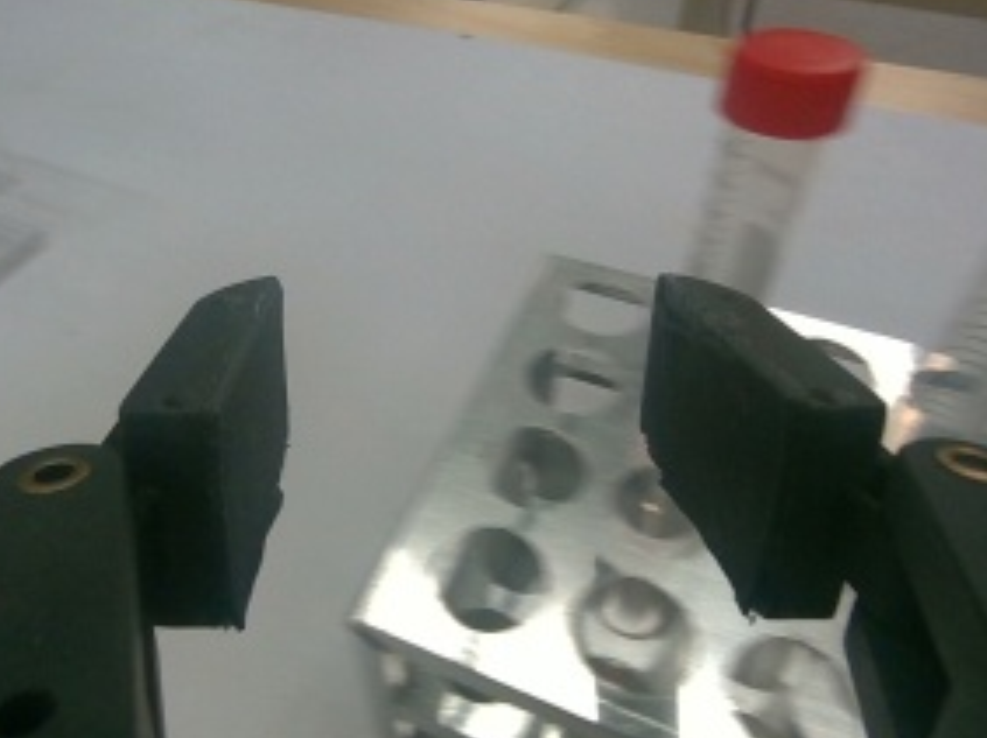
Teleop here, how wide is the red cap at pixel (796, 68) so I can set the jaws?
0.018 m.
